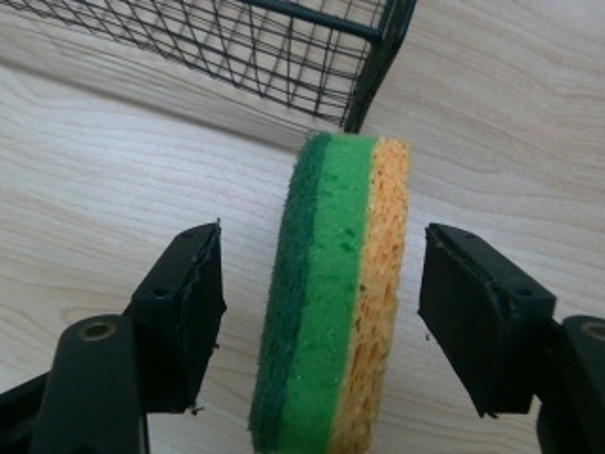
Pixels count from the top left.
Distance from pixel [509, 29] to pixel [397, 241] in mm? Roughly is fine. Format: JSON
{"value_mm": 178}
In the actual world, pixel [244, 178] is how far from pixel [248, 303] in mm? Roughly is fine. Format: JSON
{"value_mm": 58}
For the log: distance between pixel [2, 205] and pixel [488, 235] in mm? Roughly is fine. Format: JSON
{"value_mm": 228}
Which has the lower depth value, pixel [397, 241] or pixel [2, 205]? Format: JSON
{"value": "pixel [397, 241]"}
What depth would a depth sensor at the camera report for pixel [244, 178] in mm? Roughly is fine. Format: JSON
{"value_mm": 193}
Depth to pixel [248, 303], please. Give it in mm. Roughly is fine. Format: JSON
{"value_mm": 183}
